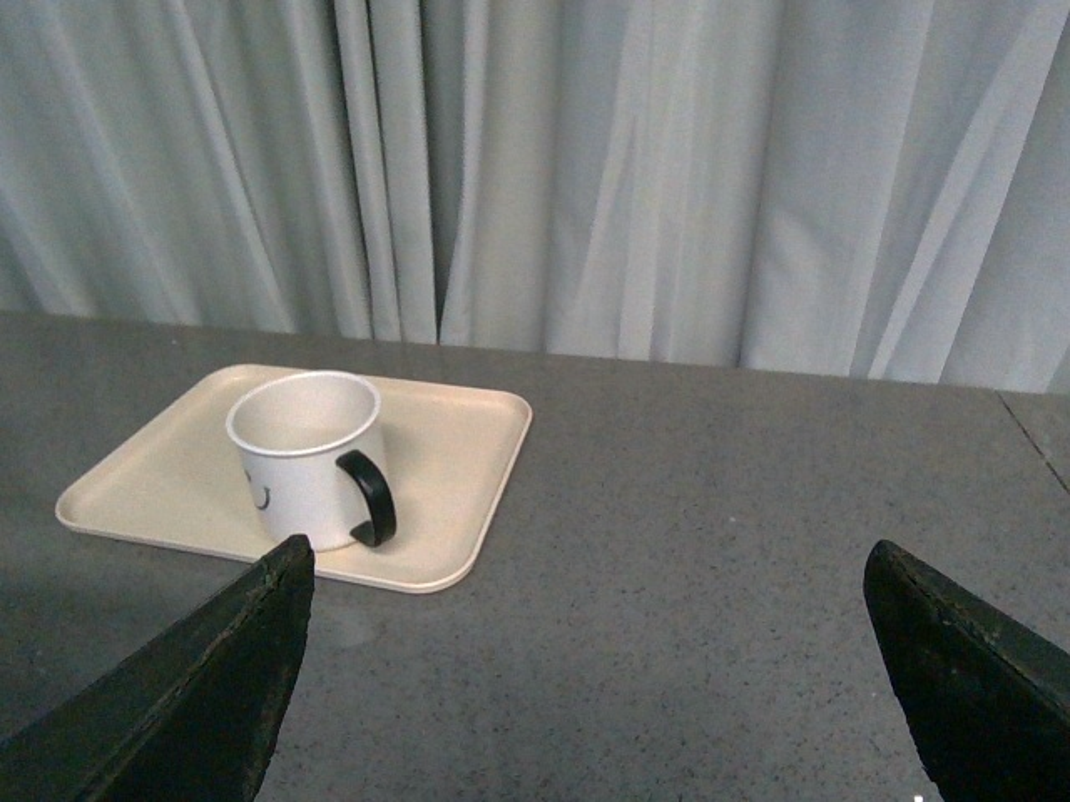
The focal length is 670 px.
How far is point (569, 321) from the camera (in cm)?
63.1
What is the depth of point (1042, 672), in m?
0.070
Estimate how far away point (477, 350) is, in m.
0.680
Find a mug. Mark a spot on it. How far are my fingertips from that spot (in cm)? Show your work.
Where the fingertips would meet: at (587, 558), depth ≈ 10.0 cm
Mug: at (303, 456), depth ≈ 38.0 cm
Ahead = object depth - fingertip depth = 38.0 - 10.0 = 28.0 cm
Right of the fingertips ≈ -14.1 cm
Down from the fingertips ≈ 0.5 cm
Straight-line distance = √(ahead² + right² + down²) = √(28.0² + (-14.1)² + 0.5²) = 31.4 cm
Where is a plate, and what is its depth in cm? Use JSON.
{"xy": [453, 453], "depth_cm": 52.3}
